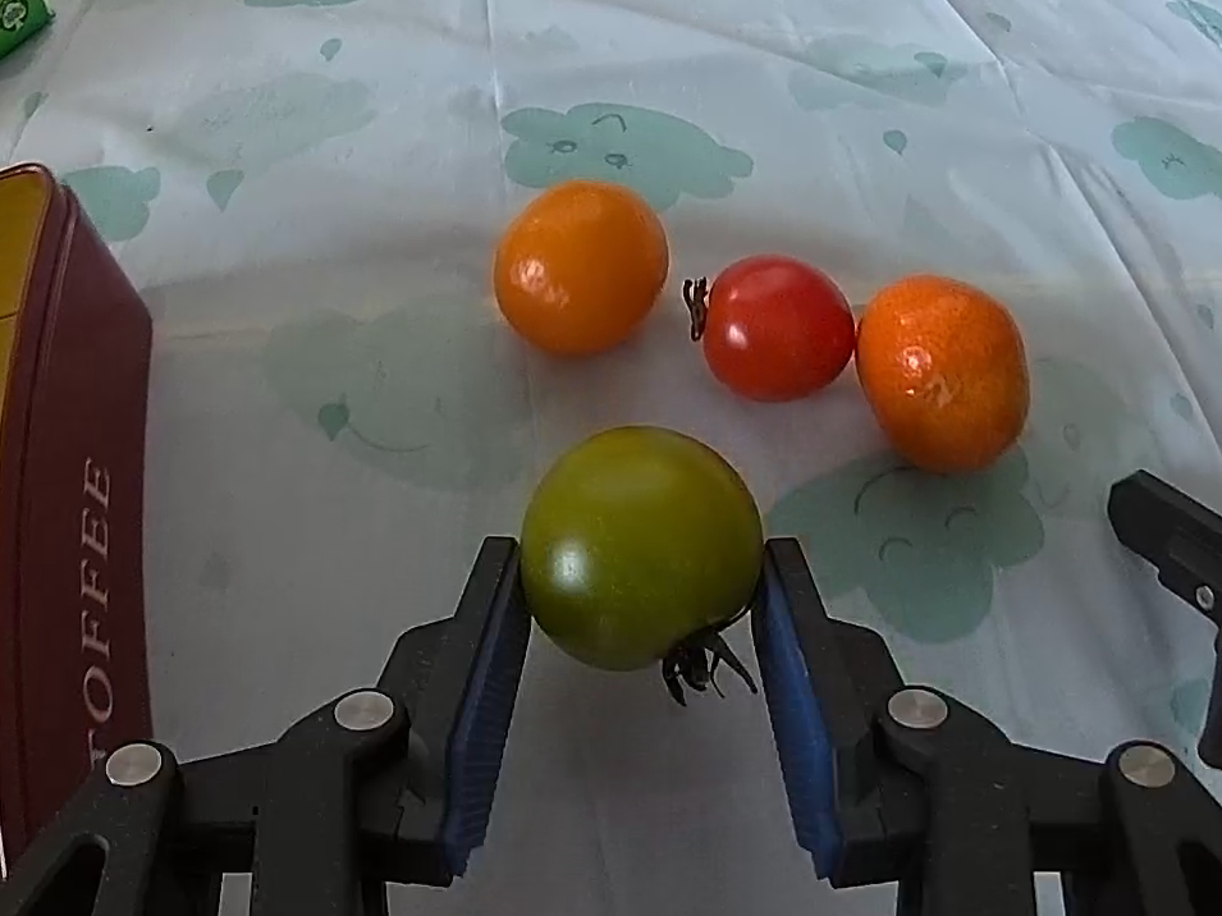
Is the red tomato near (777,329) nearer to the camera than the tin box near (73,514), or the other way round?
Pretty sure it's the tin box.
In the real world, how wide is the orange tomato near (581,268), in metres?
The orange tomato near (581,268): about 0.034 m.
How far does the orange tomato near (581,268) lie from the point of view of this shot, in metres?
I'd estimate 0.152 m.
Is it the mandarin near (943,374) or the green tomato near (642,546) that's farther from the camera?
The mandarin is further away.
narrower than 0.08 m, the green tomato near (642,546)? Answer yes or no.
yes
